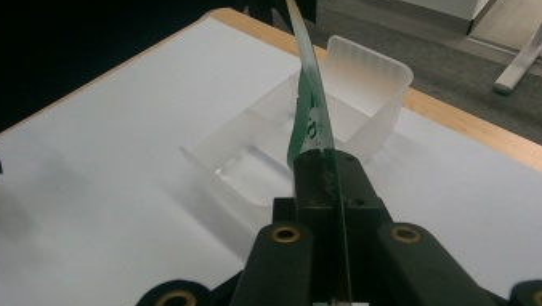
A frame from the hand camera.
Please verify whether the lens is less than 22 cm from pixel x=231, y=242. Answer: No
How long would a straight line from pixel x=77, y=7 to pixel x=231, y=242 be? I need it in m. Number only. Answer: 1.056
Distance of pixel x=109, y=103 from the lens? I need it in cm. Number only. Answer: 53.2
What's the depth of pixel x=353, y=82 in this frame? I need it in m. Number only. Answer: 0.450
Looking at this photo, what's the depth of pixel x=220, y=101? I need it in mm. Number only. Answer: 508
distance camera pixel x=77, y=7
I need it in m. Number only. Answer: 1.096
